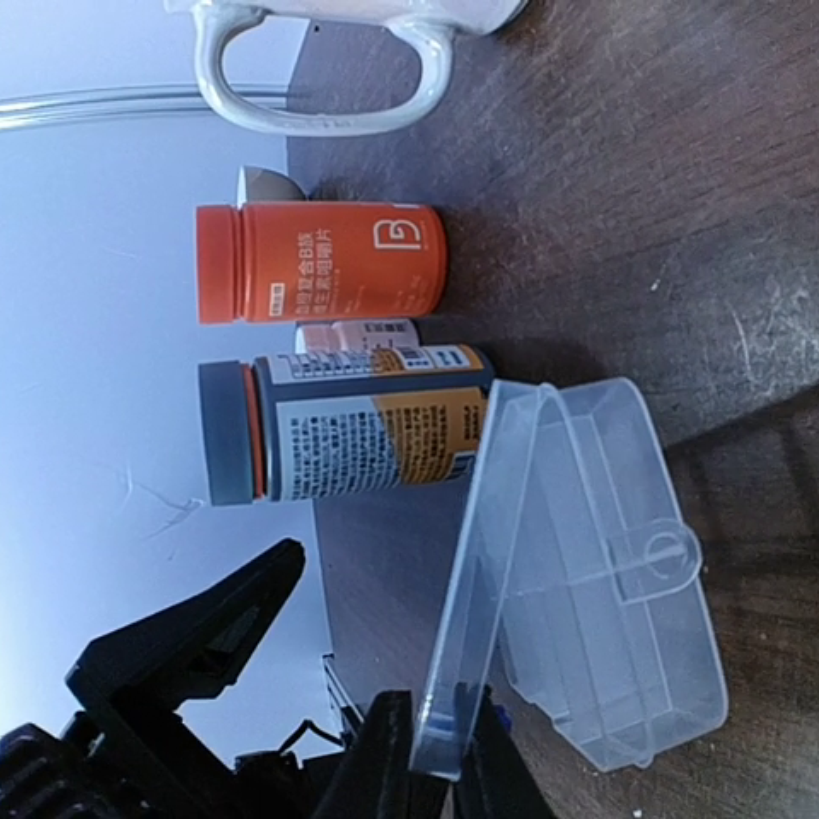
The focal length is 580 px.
wrist image vertical delta from the gripper's centerline to the orange bottle at pixel (275,260): Up: 5.2 centimetres
wrist frame vert delta from the gripper axis to the mug at pixel (427,24): Up: 13.8 centimetres
the orange bottle at pixel (275,260) L/R of the fingertips: Left
the orange bottle at pixel (275,260) depth estimate: 21.8 centimetres
